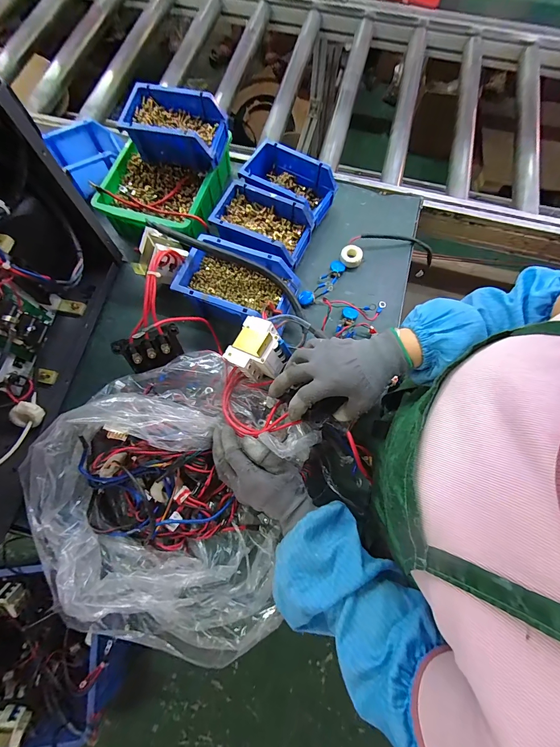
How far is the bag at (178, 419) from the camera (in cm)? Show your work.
Edge pixels: (124, 376), (212, 668)
Physical size ≈ 40.3 cm
Size in the image = √((212 − 124)² + (668 − 376)²) = 305 px
Focal length ≈ 320 px
Depth = focal length × physical size ÷ size in the image = 320 × 40.3 ÷ 305 = 42.3 cm
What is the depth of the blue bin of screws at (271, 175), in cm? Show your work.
Edge pixels: (253, 152), (332, 203)
Physical size ≈ 17.8 cm
Size in the image = √((332 − 253)² + (203 − 152)²) = 94 px
Depth = focal length × physical size ÷ size in the image = 320 × 17.8 ÷ 94 = 60.6 cm
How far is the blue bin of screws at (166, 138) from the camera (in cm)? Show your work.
Edge pixels: (118, 118), (228, 138)
Physical size ≈ 19.9 cm
Size in the image = √((228 − 118)² + (138 − 118)²) = 112 px
Depth = focal length × physical size ÷ size in the image = 320 × 19.9 ÷ 112 = 56.9 cm
